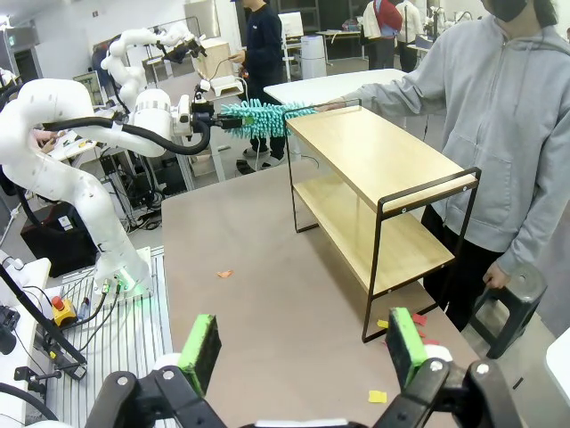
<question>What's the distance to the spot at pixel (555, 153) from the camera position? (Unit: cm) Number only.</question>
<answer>52.1</answer>
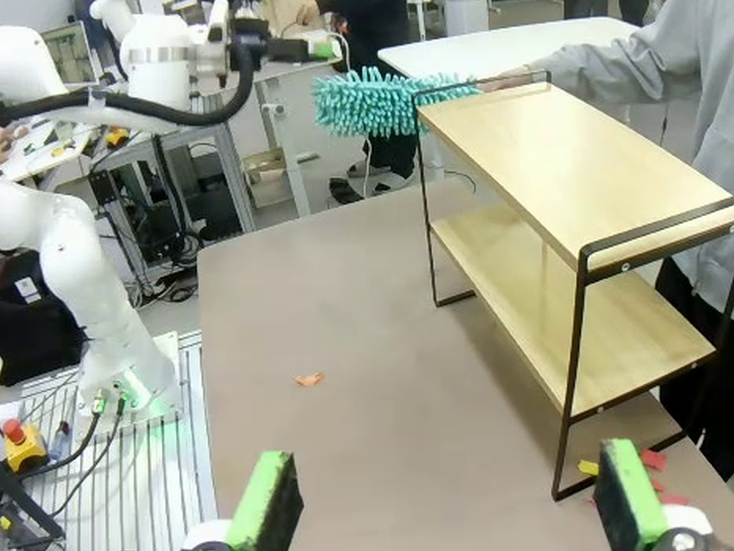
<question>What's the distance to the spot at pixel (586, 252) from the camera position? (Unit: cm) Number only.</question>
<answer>41.5</answer>
